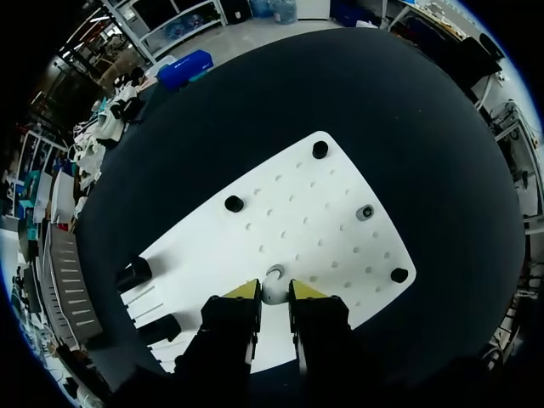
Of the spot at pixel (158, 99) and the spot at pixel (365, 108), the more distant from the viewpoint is the spot at pixel (158, 99).
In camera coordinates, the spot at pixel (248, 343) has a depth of 6.0 centimeters.
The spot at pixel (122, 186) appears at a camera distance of 17.8 centimeters.
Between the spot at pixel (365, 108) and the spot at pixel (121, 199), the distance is 31.8 centimeters.
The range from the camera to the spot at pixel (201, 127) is 17.0 centimeters.
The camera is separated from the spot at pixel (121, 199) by 17.5 centimeters.
